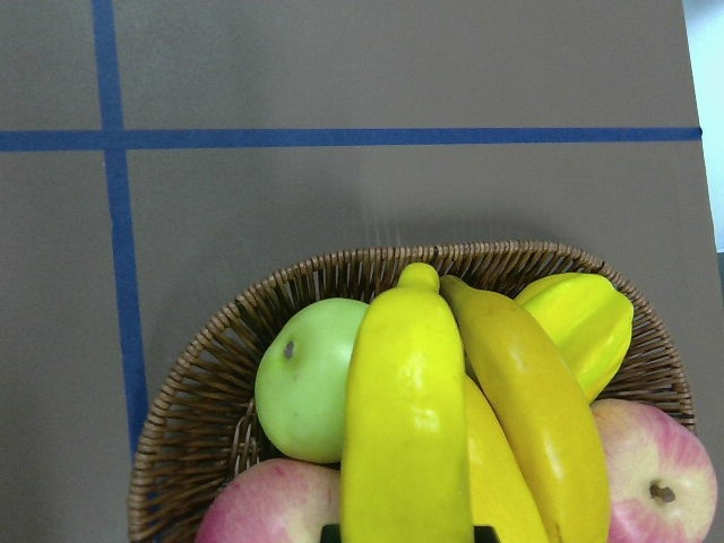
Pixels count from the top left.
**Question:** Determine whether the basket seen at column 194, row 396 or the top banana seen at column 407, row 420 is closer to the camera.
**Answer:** The top banana, by the look of it.

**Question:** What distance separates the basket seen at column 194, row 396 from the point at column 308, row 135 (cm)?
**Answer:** The distance is about 15.1 centimeters.

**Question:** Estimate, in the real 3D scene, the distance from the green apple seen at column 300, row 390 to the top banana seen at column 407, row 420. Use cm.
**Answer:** Looks like 9.3 centimeters.

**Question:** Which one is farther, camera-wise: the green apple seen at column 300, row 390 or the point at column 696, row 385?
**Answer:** the point at column 696, row 385

